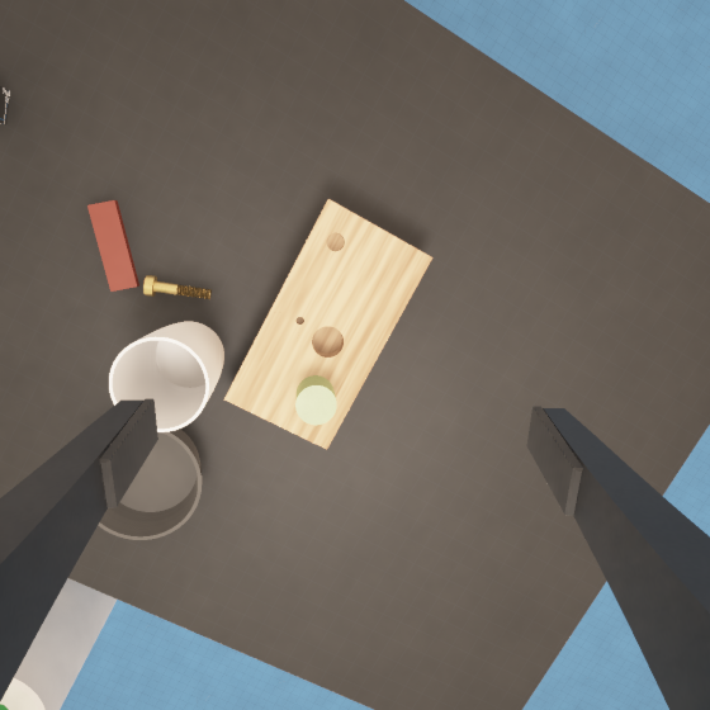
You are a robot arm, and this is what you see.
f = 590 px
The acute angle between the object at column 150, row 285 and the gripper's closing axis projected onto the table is 8 deg.
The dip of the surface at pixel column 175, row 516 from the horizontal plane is 78 deg.
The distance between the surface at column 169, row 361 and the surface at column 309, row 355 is 11 cm.
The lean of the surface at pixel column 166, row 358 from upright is 90 deg.
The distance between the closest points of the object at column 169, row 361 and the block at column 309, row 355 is 1 cm.
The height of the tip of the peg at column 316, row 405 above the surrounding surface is 3 cm.
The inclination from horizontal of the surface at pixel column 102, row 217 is 0 deg.
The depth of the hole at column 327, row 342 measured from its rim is 2 cm.
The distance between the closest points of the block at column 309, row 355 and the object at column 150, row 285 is 4 cm.
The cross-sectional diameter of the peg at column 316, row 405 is 3 cm.
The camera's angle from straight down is 12 deg.
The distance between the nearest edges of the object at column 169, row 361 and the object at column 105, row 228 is 4 cm.
